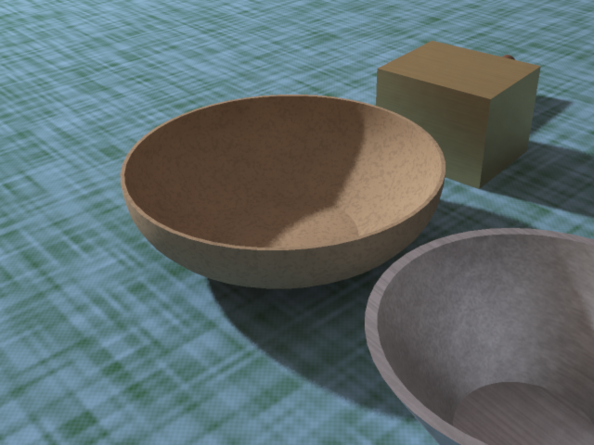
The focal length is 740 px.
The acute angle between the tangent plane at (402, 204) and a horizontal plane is 38°.
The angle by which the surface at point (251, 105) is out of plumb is 2°.
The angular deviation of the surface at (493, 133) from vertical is 0°.
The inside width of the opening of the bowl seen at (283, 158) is 13.1 centimetres.
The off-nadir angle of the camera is 57°.
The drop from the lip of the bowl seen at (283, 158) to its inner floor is 3.8 centimetres.
